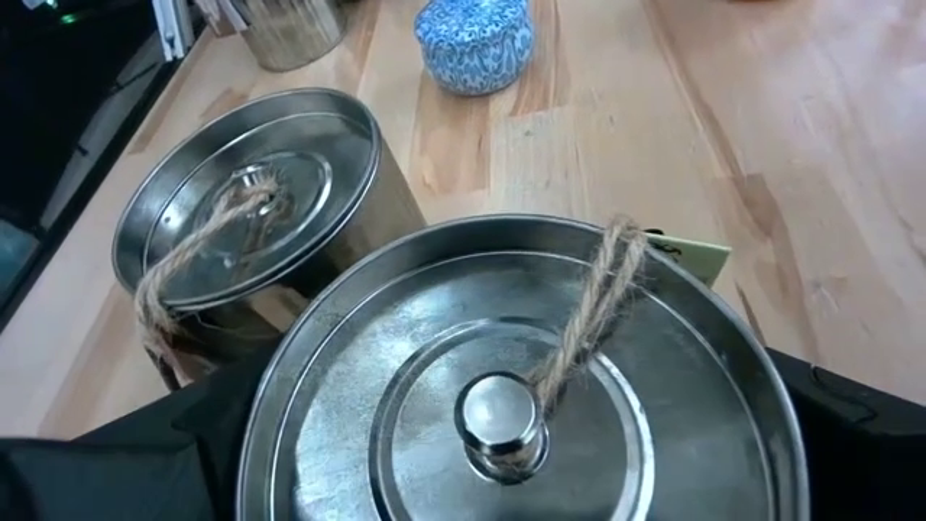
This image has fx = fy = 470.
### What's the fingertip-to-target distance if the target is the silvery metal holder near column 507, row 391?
roughly 3.7 centimetres

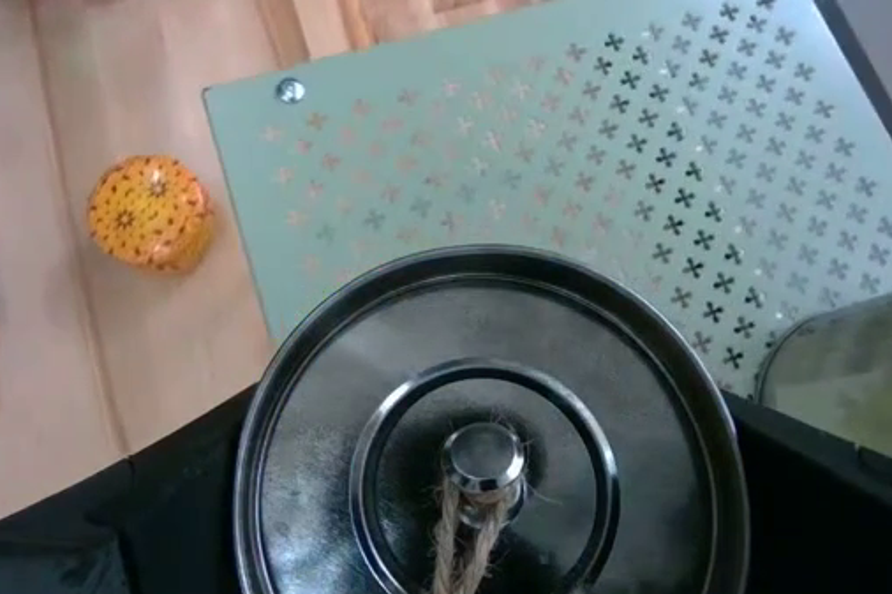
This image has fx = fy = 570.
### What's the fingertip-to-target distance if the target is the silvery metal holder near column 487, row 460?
roughly 2.8 centimetres

